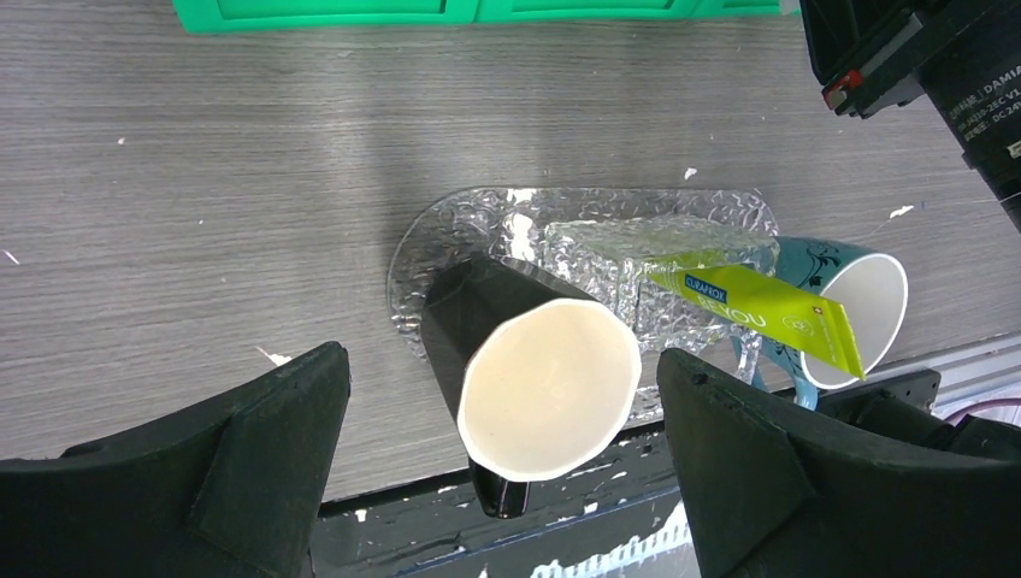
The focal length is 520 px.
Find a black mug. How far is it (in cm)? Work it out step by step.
Pixel: (530, 348)
Opposite edges: (447, 403), (633, 335)
Apparent size = √((633 - 447)² + (403 - 335)²) = 198 px
True size ≈ 8.2 cm
Depth = focal length · true size / apparent size = 520 · 8.2 / 198 = 21.5 cm
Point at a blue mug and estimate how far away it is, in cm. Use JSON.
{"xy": [842, 271], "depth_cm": 27.0}
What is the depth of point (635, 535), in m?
0.436
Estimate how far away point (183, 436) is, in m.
0.080
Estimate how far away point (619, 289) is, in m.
0.250
